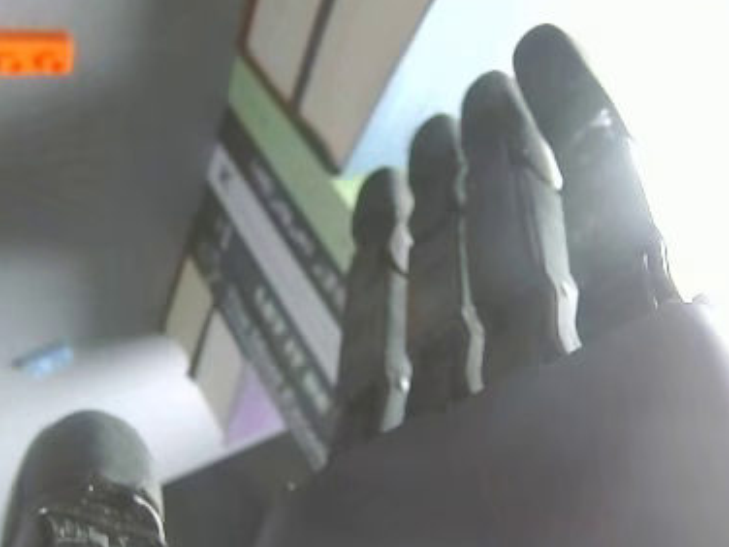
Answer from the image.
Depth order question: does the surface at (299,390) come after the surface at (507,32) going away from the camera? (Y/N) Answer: Y
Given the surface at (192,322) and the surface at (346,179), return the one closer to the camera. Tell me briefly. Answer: Should be the surface at (346,179).
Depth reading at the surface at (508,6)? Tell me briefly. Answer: Roughly 233 mm from the viewpoint.
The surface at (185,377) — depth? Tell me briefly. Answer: 537 mm from the camera.
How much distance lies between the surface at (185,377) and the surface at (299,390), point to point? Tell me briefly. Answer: Straight line: 258 mm.
